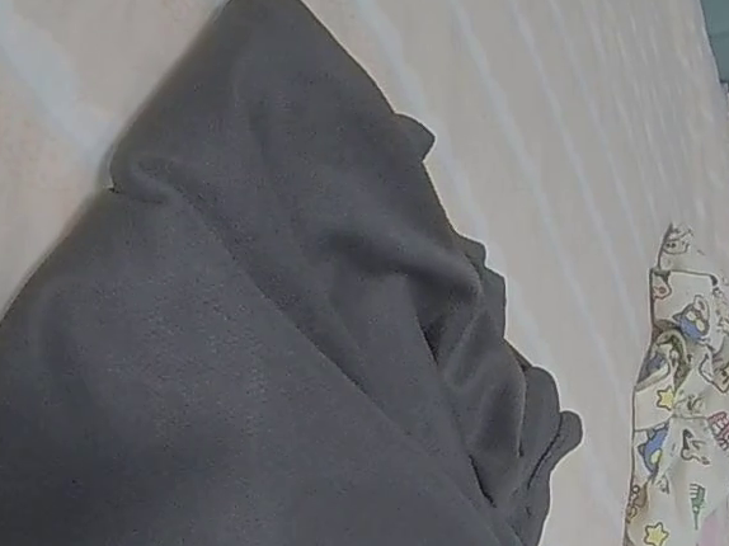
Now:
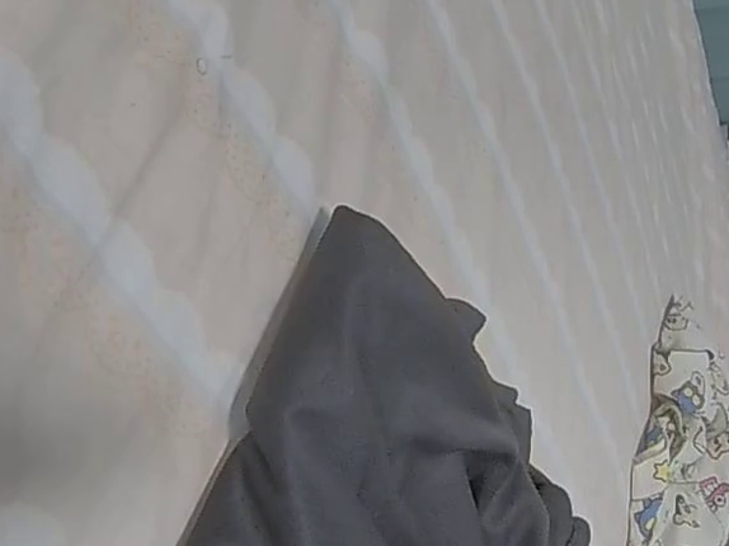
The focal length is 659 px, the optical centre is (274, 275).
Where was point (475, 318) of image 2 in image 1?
[422, 135]
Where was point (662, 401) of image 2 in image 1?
[664, 328]
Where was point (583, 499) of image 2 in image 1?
[575, 399]
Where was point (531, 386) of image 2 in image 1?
[505, 260]
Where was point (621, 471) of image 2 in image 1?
[621, 396]
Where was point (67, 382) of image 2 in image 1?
out of view
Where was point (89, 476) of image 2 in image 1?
out of view
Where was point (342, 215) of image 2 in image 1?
out of view
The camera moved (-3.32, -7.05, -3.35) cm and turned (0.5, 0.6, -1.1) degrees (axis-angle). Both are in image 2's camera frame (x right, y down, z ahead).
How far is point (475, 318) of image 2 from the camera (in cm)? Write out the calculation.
Match in image 1: (422, 135)
Lens distortion: small
With the camera's turn undone = (422, 135) rotated by (-0.5, -0.6, 1.1) degrees = (417, 144)
Shift in y = 144 - 318 = -174 px
Pixels from centre = 144 - 275 = -131 px
Depth = (focal length * move down - pixels from centre * move ahead) / shift = (659 * (-7.05) - (-131) * (-3.35)) / (-174) = (-4645.95 - 438.85) / (-174) = -5084.8 / (-174) = 29.2 cm
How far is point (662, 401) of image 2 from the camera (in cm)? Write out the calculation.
Match in image 1: (664, 328)
Lens distortion: too large to triangulate
Depth by eye ≈ 64.3 cm
